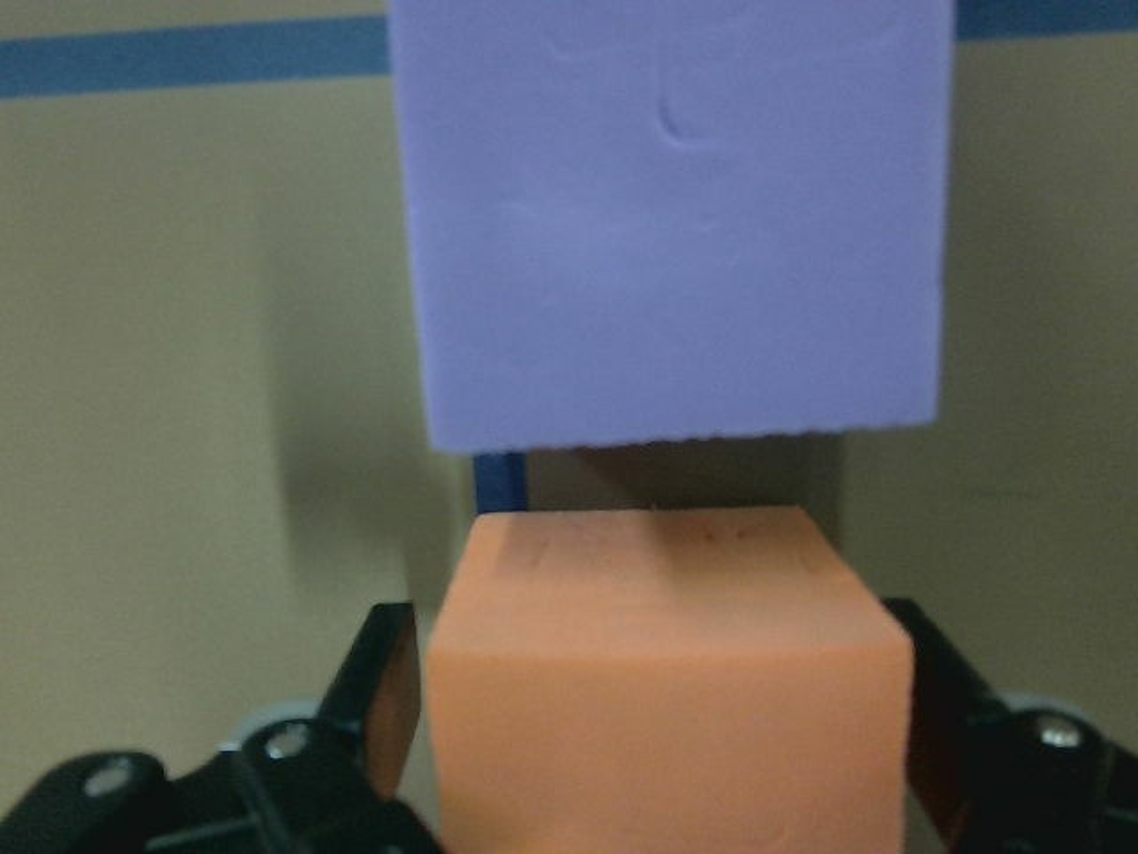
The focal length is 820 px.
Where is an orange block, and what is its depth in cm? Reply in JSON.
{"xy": [681, 680], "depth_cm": 10.7}
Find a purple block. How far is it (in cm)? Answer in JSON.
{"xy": [678, 200], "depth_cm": 9.2}
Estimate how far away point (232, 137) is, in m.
0.164
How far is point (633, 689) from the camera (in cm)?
10.7
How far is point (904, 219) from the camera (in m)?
0.091
